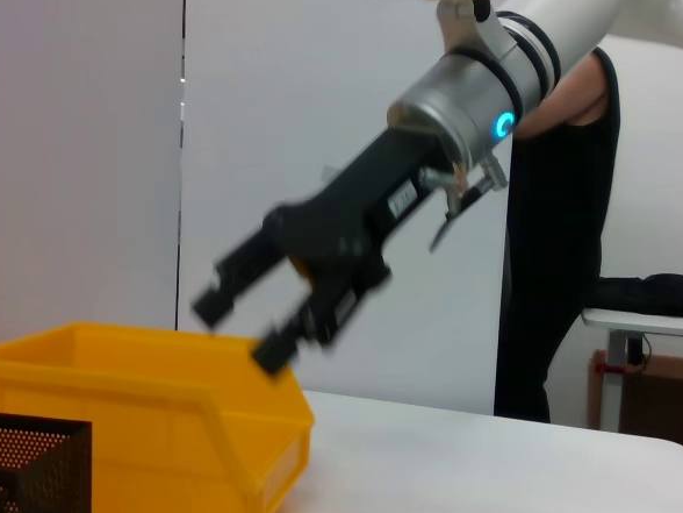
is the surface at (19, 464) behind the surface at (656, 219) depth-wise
No

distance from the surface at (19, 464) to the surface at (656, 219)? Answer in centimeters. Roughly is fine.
252

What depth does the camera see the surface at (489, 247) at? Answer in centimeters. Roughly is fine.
82

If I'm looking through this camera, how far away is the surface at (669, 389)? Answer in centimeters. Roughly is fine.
232

